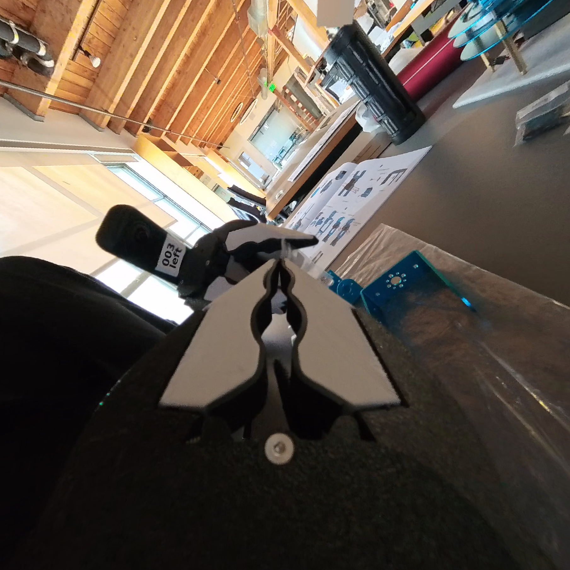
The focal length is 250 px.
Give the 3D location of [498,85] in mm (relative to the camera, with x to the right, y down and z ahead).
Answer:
(240, -224, 288)

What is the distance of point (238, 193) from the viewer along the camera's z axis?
1571 mm

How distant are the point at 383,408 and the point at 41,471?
0.266 metres

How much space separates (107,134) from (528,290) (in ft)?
17.713

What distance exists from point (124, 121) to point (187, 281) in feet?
17.741

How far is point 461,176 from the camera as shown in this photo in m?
0.250

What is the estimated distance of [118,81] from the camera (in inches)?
141.89

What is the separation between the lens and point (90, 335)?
28.1 centimetres

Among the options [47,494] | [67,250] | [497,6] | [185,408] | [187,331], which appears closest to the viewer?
[185,408]

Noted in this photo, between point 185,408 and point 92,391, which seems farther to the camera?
point 92,391

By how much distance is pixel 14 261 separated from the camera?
0.295 metres

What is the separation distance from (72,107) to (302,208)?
476.4 cm

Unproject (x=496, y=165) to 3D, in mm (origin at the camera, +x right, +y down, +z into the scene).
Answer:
(183, -104, 222)

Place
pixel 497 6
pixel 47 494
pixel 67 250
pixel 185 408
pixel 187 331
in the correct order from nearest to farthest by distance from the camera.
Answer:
pixel 185 408
pixel 187 331
pixel 47 494
pixel 497 6
pixel 67 250

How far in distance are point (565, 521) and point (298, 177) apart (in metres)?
1.184

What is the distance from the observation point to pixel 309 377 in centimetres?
7.0

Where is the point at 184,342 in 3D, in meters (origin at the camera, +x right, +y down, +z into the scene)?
(-0.032, 0.018, 0.081)

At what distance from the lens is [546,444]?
103mm

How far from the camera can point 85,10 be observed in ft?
8.347

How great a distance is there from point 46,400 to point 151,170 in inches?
200.03

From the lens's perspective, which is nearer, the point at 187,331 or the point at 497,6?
the point at 187,331

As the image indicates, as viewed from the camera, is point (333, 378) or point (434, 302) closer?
point (333, 378)

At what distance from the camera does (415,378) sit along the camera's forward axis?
0.070 m
